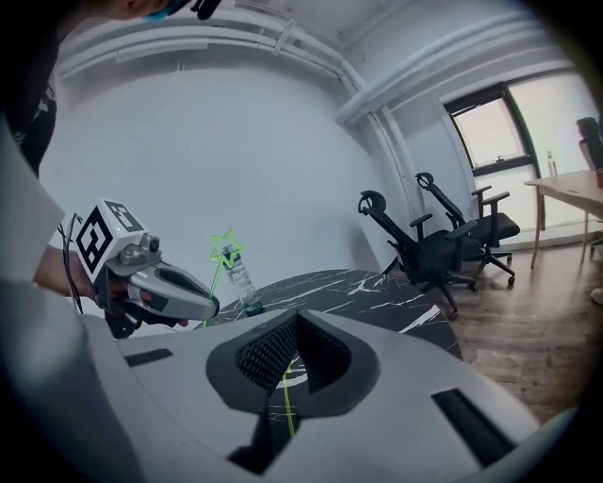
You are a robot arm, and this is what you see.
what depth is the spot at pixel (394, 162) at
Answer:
Roughly 1374 mm
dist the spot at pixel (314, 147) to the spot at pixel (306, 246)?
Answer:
Roughly 911 mm
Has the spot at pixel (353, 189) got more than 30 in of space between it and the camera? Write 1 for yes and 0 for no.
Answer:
1
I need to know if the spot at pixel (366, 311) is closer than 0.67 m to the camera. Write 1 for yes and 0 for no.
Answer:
1
